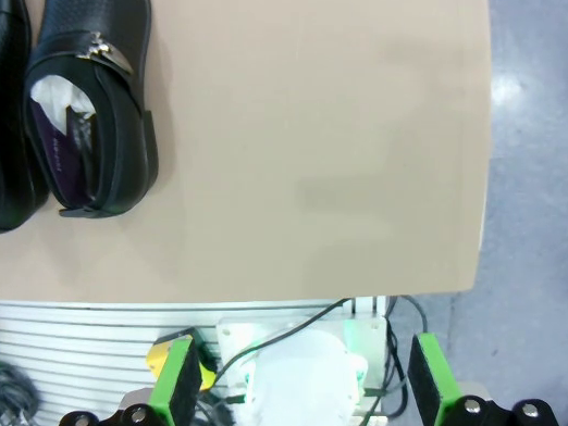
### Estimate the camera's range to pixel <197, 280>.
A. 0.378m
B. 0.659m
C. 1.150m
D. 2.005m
A

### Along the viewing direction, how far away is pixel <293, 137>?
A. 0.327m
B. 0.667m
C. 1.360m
A

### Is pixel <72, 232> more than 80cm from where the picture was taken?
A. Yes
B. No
B

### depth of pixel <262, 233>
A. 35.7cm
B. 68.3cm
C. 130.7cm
A

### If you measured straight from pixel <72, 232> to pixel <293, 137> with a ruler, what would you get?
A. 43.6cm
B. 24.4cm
B

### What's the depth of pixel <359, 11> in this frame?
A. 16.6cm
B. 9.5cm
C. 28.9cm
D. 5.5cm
C

